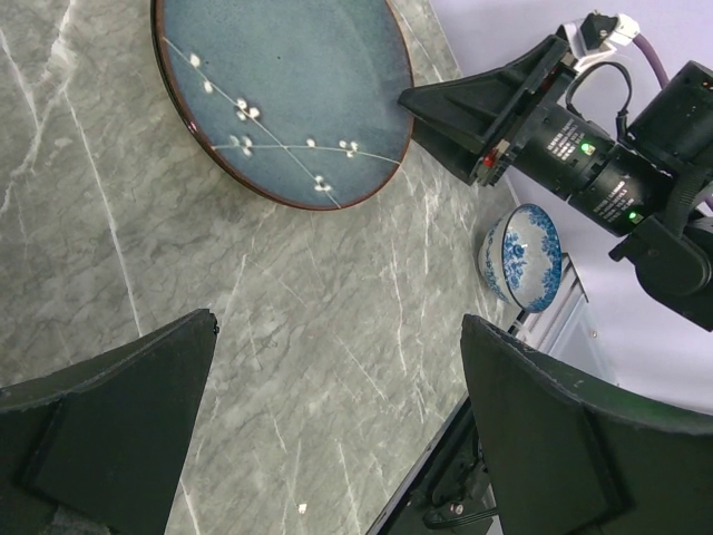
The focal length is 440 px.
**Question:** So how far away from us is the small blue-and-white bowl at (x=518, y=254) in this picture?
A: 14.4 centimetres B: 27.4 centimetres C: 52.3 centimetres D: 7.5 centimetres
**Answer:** C: 52.3 centimetres

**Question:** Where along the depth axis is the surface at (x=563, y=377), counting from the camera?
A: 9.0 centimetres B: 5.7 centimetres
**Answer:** A: 9.0 centimetres

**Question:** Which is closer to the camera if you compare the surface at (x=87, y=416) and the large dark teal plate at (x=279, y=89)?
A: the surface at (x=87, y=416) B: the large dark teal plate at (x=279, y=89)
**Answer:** A: the surface at (x=87, y=416)

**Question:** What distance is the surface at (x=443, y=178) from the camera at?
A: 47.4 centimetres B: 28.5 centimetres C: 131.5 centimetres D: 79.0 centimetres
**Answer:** A: 47.4 centimetres

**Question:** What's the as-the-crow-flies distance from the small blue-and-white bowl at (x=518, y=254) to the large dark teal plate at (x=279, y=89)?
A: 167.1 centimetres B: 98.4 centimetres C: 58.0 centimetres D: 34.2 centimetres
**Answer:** D: 34.2 centimetres

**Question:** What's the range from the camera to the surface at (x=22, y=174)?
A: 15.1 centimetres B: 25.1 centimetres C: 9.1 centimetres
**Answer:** B: 25.1 centimetres

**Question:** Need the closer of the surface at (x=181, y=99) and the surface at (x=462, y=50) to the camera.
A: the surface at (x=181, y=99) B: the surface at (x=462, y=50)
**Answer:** A: the surface at (x=181, y=99)

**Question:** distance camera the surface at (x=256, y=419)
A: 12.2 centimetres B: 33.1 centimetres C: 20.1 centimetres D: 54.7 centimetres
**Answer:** B: 33.1 centimetres

